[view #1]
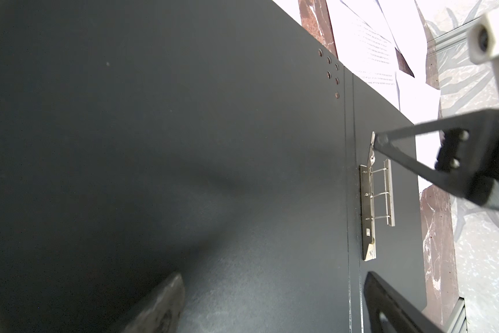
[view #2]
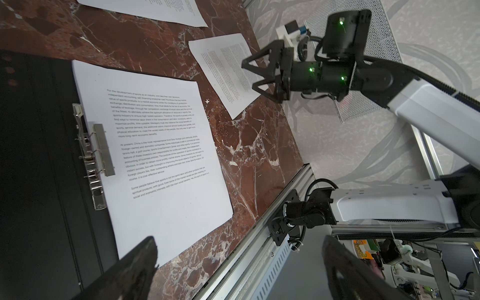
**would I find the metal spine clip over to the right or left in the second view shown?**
left

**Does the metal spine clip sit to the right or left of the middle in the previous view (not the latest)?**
right

